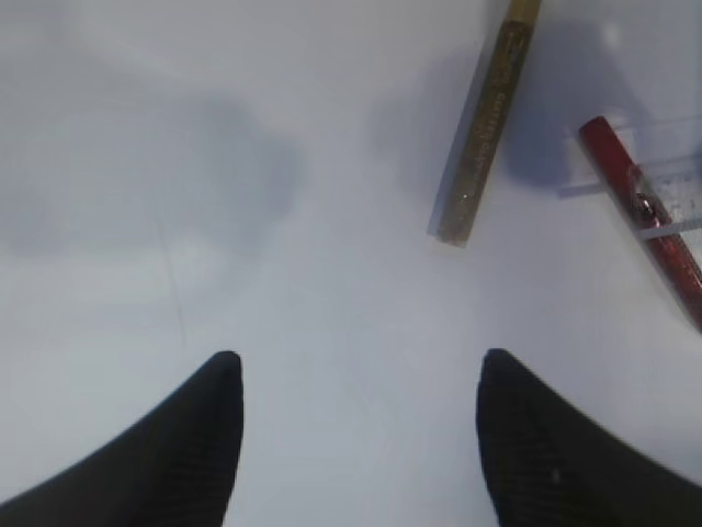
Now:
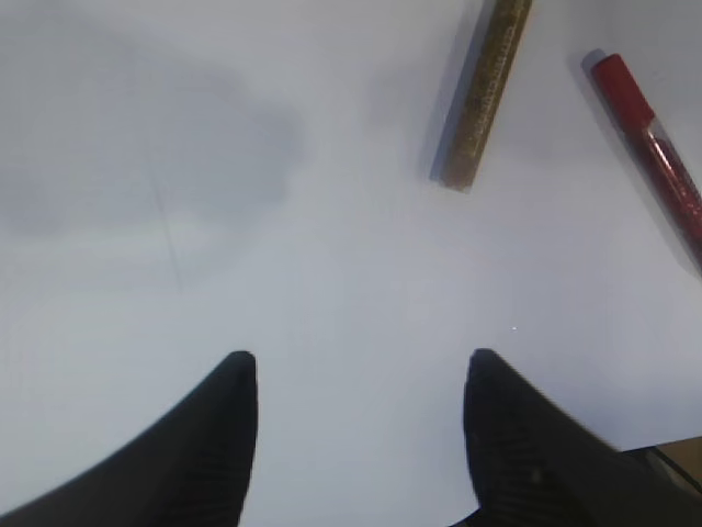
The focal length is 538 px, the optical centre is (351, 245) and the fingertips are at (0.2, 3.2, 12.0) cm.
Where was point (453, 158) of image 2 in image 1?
[449, 215]
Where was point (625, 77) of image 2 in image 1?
[611, 139]
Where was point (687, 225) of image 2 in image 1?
[677, 278]
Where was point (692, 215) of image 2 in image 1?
[682, 268]
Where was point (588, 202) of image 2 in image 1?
[582, 259]
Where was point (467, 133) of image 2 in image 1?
[462, 192]
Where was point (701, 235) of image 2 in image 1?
[691, 287]
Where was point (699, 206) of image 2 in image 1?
[687, 260]
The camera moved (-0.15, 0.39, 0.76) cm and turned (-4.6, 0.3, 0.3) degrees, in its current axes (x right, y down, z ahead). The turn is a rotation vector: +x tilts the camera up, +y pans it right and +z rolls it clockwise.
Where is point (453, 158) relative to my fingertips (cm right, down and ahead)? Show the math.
Match in image 1: (449, 215)
Lens distortion: small, but there's too little parallax to triangulate reliably
Estimated depth ≈ 22.7 cm
Right of the camera = (x - centre x) * depth / focal length = (453 - 351) * 22.7 / 538 = 4.3 cm
Down from the camera = (y - centre y) * depth / focal length = (158 - 245) * 22.7 / 538 = -3.7 cm
From the fingertips = (right, down, depth) - fingertips = (4.3, -3.7, 22.7) - (0.2, 3.2, 12.0) = (4.1, -6.9, 10.7) cm
Between the fingers? no
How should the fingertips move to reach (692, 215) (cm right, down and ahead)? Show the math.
Match in image 1: (682, 268)
Lens distortion: small
Corrected for the turn = (682, 268) rotated by (4.6, -0.3, -0.3) degrees = (678, 223)
Shift in x = 678 - 692 = -14 px
Pixels from centre = 678 - 351 = 327 px
Depth = (focal length * move right - pixels from centre * move ahead) / shift = (538 * (-0.15) - 327 * 0.76) / (-14) = (-80.7 - 248.52) / (-14) = -329.22 / (-14) = 23.5 cm
Right of the camera ≈ 14.7 cm
Down from the camera ≈ -1.3 cm
From the fingertips = (right, down, depth) - fingertips = (14.7, -1.3, 23.5) - (0.2, 3.2, 12.0) = (14.5, -4.5, 11.5) cm
Between the fingers? no
